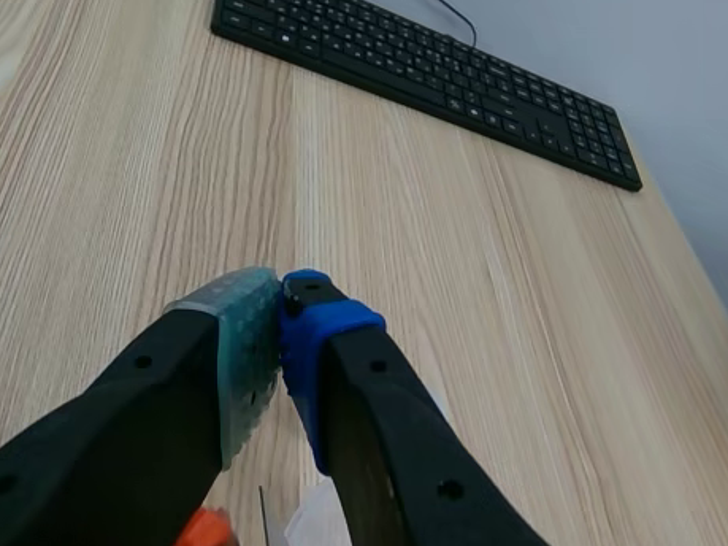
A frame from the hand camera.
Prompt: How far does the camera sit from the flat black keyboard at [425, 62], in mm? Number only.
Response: 532

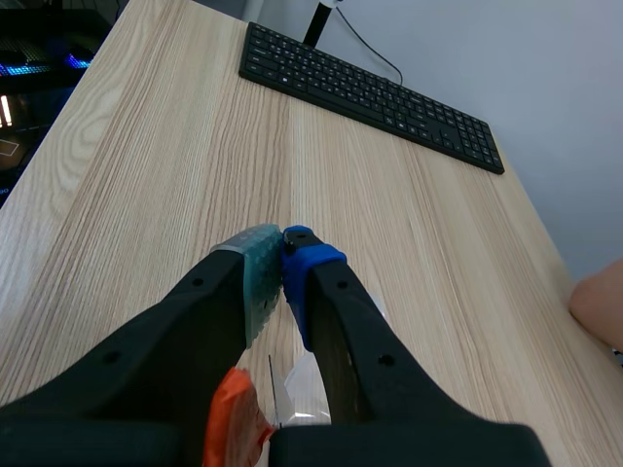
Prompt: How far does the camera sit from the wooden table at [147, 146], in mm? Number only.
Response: 327

